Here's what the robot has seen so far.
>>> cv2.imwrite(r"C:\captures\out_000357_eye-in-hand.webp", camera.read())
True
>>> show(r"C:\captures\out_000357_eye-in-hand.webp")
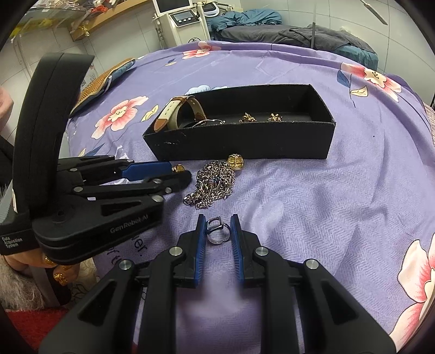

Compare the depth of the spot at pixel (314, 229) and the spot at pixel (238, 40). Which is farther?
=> the spot at pixel (238, 40)
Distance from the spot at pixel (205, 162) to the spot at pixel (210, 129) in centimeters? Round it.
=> 4 cm
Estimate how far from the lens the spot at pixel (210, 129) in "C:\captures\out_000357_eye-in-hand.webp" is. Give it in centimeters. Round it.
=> 15 cm
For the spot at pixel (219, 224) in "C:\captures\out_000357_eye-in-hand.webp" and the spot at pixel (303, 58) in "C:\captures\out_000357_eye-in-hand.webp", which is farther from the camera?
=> the spot at pixel (303, 58) in "C:\captures\out_000357_eye-in-hand.webp"
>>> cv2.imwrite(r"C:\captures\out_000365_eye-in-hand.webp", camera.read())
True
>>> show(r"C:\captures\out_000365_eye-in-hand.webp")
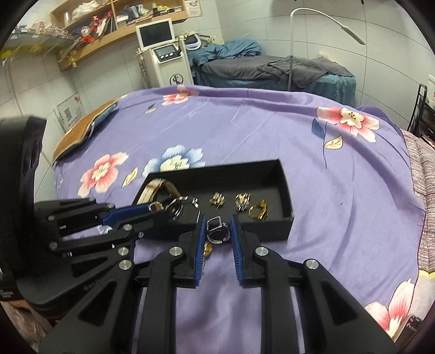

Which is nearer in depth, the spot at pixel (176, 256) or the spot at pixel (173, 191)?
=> the spot at pixel (176, 256)
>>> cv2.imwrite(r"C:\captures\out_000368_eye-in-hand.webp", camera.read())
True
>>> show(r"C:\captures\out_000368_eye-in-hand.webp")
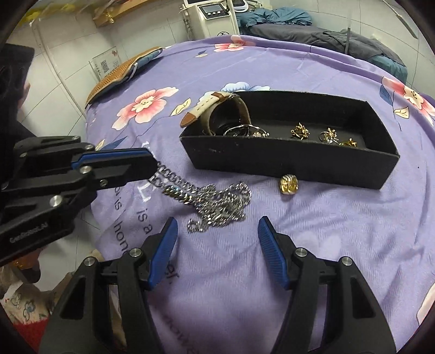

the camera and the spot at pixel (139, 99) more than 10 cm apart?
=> yes
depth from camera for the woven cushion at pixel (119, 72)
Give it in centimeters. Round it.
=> 40 cm
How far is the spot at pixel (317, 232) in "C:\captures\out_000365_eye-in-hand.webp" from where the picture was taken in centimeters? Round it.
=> 15 cm
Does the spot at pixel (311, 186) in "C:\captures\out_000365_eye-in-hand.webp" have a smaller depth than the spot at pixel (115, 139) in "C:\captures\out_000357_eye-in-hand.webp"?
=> yes
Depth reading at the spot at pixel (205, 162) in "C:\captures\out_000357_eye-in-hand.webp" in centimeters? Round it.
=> 18 cm
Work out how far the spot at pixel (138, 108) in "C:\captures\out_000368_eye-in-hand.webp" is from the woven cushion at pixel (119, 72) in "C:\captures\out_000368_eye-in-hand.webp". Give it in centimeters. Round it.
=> 26 cm
